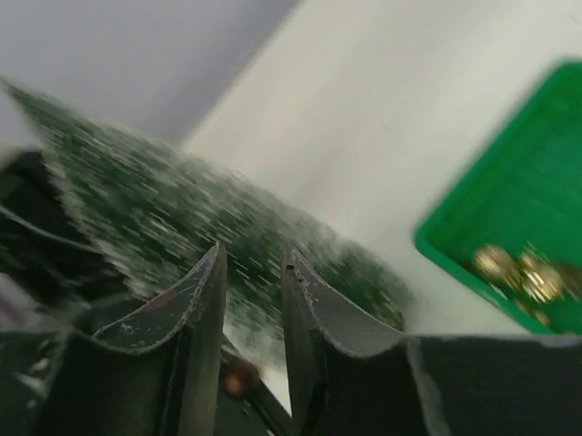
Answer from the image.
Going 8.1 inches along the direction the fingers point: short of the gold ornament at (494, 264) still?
no
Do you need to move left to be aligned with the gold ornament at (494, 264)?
no
